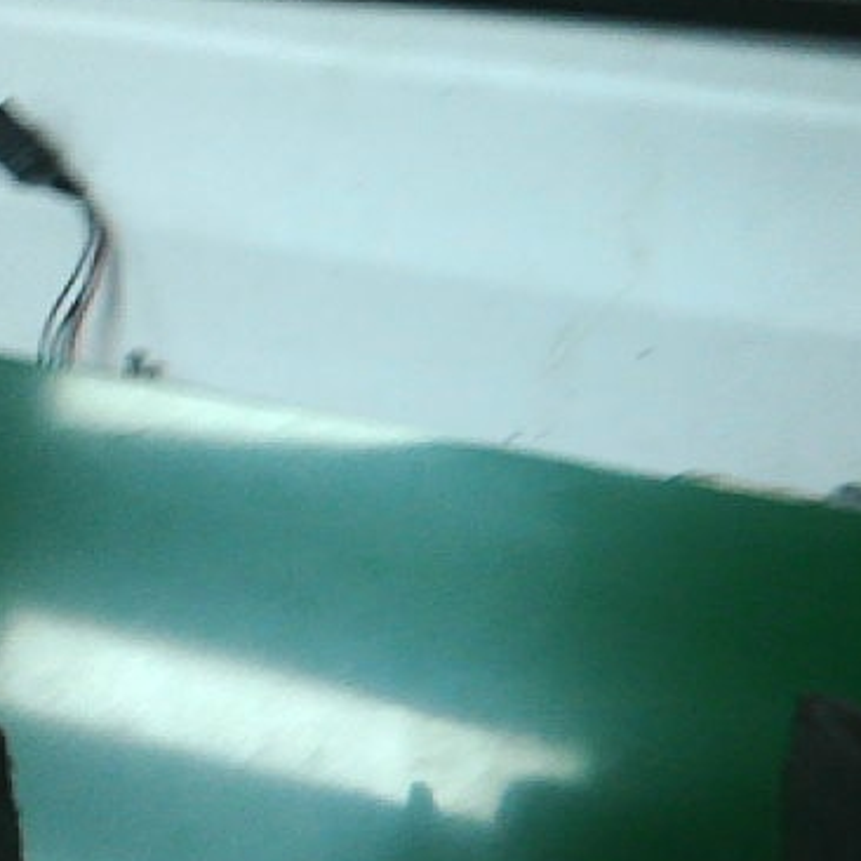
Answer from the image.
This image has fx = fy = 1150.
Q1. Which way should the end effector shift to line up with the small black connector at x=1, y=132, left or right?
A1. Left

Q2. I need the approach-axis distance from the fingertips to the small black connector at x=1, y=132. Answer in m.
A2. 0.300 meters

